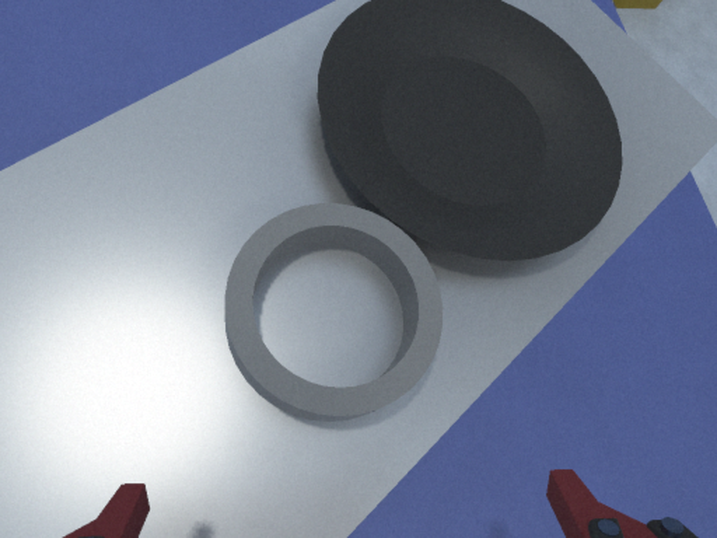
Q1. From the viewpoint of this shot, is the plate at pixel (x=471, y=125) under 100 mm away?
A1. Nope

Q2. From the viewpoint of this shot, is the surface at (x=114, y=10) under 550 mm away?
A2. Yep

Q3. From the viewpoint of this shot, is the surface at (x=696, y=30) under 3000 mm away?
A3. Yep

